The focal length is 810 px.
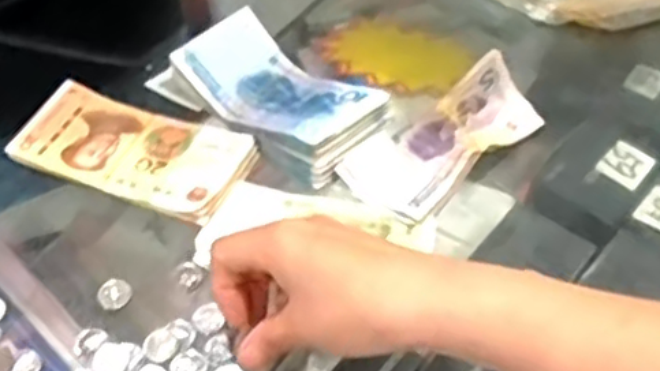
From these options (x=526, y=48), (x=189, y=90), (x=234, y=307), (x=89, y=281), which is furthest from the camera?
(x=526, y=48)

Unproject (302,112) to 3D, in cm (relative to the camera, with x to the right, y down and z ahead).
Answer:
(-1.7, -4.7, 51.6)

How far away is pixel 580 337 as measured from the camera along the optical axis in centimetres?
33.1

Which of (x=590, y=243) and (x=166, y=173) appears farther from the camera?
(x=590, y=243)

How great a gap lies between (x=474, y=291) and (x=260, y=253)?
0.339ft

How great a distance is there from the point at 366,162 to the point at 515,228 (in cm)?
12.6

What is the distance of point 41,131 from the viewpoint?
1.703ft

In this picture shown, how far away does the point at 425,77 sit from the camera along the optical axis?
2.680 feet

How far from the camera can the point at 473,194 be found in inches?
30.67

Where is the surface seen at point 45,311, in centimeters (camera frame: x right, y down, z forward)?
(-21.2, 9.4, 59.6)

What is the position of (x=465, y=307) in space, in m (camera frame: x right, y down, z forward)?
(0.057, 0.051, 0.343)

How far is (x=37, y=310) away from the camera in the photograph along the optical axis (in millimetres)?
595

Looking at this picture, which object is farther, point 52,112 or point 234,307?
point 52,112

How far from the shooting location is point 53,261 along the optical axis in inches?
26.54

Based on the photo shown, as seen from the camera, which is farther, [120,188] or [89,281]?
[89,281]

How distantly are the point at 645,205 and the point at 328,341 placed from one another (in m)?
0.29

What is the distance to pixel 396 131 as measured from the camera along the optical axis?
0.52 metres

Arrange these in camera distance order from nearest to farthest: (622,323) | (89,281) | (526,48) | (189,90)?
(622,323) → (189,90) → (89,281) → (526,48)

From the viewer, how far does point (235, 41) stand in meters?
0.56

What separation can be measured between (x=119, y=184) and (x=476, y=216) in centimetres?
38.5

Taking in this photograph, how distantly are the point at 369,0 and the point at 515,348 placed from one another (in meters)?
0.77

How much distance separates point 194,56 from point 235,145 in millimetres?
73

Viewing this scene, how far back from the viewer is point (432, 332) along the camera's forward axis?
34.7 cm
